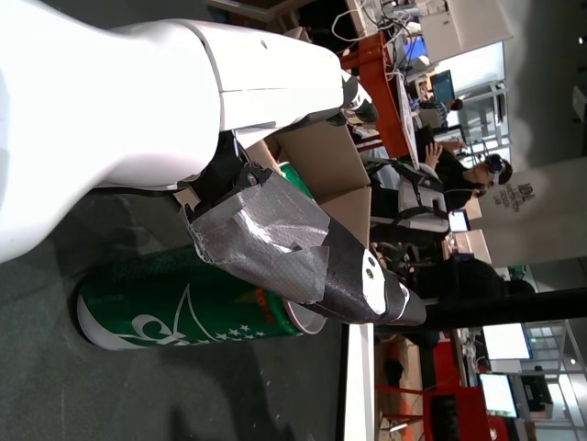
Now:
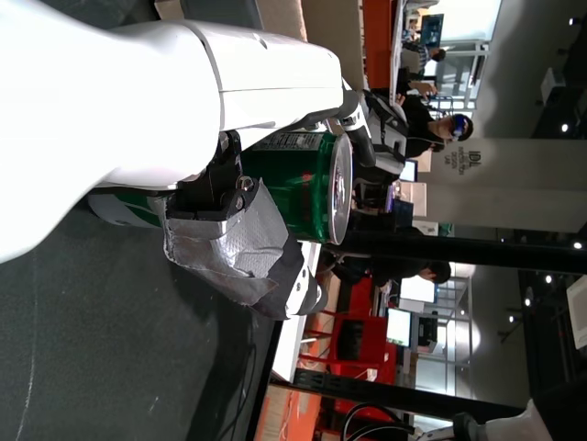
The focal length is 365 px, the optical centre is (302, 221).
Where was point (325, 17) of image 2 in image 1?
[311, 134]
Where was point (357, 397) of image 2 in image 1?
out of view
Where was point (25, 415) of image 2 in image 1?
out of view
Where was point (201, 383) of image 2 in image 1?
out of view
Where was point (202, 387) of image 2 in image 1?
out of view
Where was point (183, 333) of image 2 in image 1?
out of view
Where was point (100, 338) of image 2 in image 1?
out of view
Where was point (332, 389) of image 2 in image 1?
out of view
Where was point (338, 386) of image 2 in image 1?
out of view
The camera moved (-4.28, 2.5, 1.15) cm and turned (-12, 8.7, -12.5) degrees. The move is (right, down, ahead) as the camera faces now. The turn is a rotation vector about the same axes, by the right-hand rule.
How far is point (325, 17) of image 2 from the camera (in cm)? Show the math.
Match in image 1: (311, 134)
Lens distortion: small
With the camera's turn undone = (311, 134) rotated by (12, -8.7, 12.5) degrees = (283, 46)
Shift in x = 283 - 325 = -42 px
Pixels from centre = 283 - 302 = -19 px
Depth = (focal length * move right - pixels from centre * move ahead) / shift = (365 * (-4.28) - (-19) * 1.15) / (-42) = (-1562.2 - (-21.85)) / (-42) = -1540.35 / (-42) = 36.7 cm
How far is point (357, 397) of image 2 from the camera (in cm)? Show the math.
Match in image 1: out of view, so can't triangulate
Depth ≈ 58.2 cm
